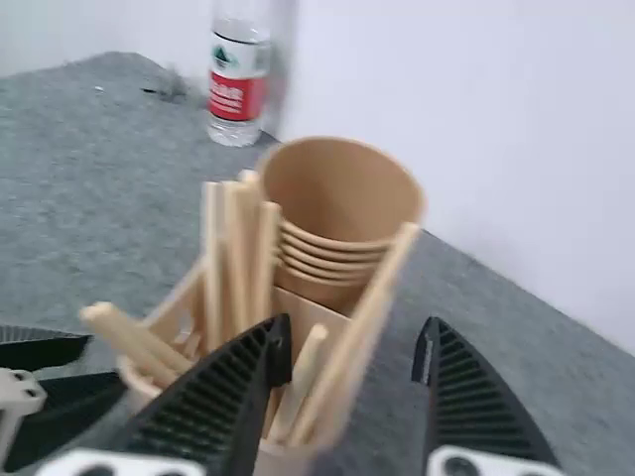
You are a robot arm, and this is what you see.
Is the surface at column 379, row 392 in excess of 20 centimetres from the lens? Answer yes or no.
yes

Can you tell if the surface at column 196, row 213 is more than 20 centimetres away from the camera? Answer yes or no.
yes

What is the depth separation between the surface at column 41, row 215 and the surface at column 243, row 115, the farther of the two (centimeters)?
11.7

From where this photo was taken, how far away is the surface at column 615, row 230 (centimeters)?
40.4

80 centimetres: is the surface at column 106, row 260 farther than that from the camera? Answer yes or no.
no

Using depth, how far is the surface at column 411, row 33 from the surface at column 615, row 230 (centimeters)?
26.0

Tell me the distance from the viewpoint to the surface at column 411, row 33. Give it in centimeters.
43.2

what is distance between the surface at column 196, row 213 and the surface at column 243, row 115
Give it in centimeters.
14.7

